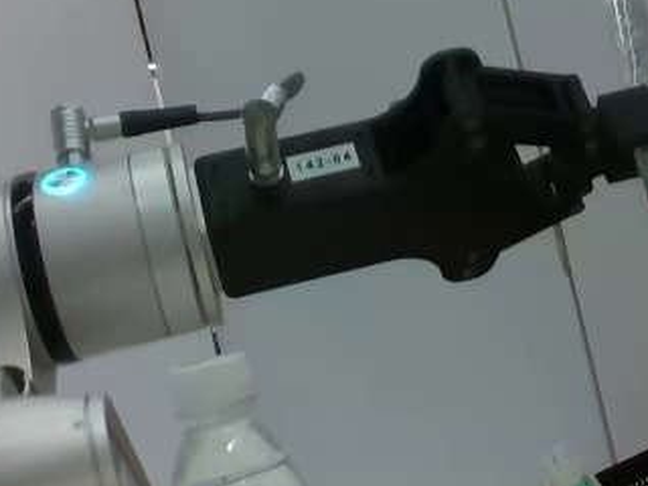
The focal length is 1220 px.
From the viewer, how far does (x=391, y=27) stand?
31.71 inches

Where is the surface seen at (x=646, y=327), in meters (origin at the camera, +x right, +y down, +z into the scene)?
(0.182, 0.048, 0.681)

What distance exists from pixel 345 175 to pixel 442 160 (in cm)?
3.0

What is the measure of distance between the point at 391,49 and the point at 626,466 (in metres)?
0.430

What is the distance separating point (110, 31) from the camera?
1.025 meters

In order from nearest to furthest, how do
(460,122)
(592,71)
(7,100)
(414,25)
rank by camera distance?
(460,122) < (592,71) < (414,25) < (7,100)

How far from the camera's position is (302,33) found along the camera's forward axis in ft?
2.889

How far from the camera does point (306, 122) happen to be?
895mm

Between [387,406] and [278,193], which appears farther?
[387,406]

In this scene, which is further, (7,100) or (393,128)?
(7,100)

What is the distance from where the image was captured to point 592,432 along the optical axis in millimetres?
729

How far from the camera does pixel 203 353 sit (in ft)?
3.391

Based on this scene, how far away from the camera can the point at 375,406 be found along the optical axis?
890 mm

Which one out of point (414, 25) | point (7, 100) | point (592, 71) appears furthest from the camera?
point (7, 100)

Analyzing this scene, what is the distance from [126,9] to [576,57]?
473 mm

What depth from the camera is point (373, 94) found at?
832mm

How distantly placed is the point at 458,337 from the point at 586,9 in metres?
0.242

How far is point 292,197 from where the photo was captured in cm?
36.7

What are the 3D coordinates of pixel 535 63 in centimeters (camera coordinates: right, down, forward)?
(12.4, -10.6, 71.1)

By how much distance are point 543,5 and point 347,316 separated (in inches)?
11.71

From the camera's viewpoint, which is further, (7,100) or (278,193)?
(7,100)

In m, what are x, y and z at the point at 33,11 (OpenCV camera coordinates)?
(-0.226, -0.183, 0.990)

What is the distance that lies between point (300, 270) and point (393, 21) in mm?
456
